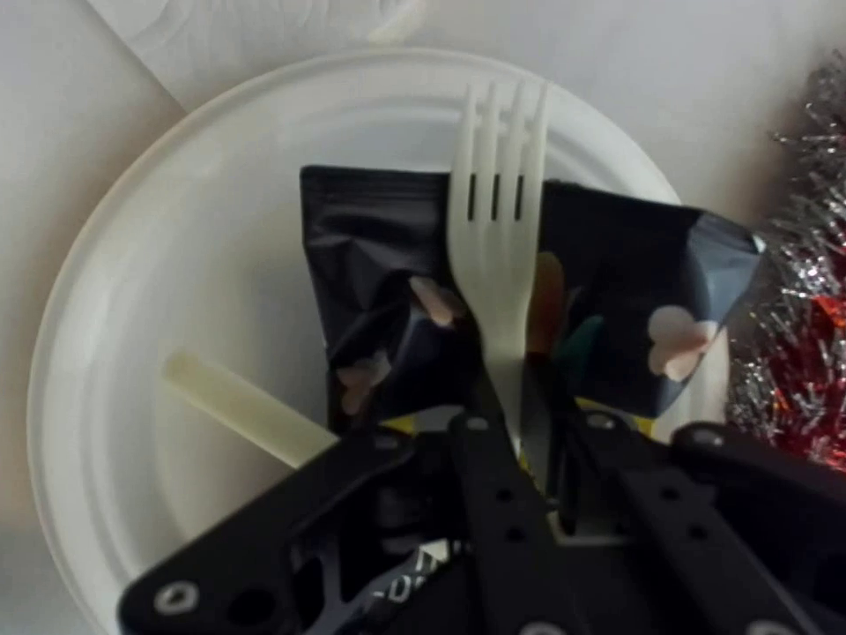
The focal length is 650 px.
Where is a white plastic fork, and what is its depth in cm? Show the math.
Location: (497, 257)
Endpoints: (449, 260), (534, 267)
Apparent size = sqrt((534 - 449)^2 + (267 - 260)^2) = 85 px
Physical size: about 2.1 cm
Depth = focal length * physical size / apparent size = 650 * 2.1 / 85 = 16.1 cm
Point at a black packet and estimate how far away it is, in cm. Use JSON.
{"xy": [608, 265], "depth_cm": 14.9}
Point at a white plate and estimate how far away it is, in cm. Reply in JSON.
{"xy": [76, 353], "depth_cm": 17.7}
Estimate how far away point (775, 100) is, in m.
0.239
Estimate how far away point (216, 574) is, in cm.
8.8
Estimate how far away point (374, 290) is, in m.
0.155
